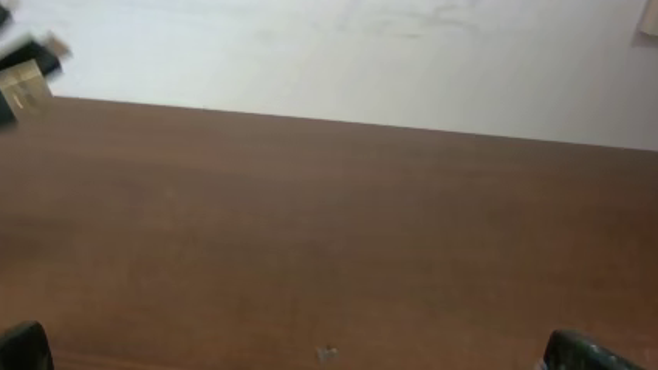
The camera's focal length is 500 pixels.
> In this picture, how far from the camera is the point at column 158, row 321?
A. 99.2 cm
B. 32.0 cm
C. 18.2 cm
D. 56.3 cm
B
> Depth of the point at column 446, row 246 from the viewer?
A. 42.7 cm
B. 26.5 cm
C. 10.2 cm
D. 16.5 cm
A
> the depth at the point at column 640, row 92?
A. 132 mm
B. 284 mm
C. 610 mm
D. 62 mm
C
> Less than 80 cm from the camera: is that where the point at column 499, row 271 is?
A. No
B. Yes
B
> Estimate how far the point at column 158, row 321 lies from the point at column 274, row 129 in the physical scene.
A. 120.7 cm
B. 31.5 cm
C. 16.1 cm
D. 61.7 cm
B
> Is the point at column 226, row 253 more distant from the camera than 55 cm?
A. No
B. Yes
A
